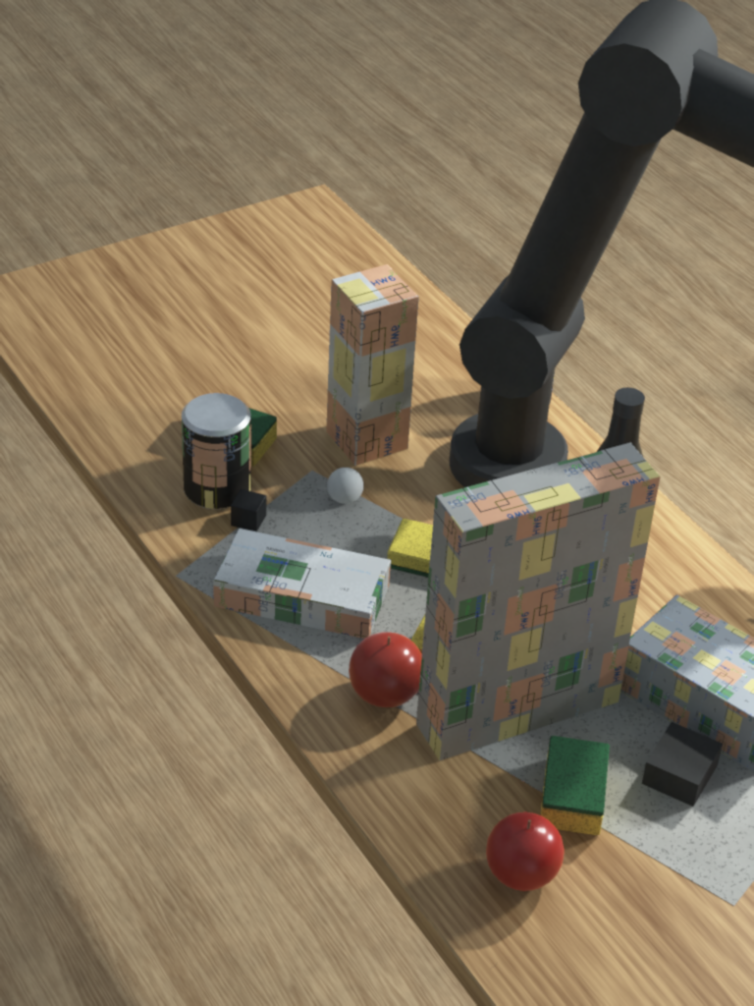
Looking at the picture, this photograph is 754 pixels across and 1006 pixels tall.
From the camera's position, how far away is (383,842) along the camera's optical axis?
1.702 metres

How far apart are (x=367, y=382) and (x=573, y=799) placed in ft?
1.823

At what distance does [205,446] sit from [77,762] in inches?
35.73

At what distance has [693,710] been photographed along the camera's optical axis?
1800 mm

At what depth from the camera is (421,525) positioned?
6.561 ft

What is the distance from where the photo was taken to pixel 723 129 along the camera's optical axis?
1.719 metres

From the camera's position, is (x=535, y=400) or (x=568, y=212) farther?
(x=535, y=400)

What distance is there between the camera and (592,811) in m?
1.697

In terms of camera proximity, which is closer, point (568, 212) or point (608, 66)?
point (608, 66)

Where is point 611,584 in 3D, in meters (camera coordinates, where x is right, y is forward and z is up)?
(0.216, 1.724, -0.075)

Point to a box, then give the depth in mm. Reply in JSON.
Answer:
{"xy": [532, 597], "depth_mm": 1686}

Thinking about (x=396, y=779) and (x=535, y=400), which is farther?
(x=535, y=400)

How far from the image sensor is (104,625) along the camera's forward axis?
2.949 metres

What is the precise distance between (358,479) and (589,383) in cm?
152.3

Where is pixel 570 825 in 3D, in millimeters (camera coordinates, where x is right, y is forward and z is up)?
(178, 1713, -296)

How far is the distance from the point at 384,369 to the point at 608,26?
9.300 feet

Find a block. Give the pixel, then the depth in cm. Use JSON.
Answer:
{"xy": [681, 763], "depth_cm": 174.9}

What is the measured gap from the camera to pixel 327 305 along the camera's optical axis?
2349 millimetres

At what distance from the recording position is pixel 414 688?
1800 mm
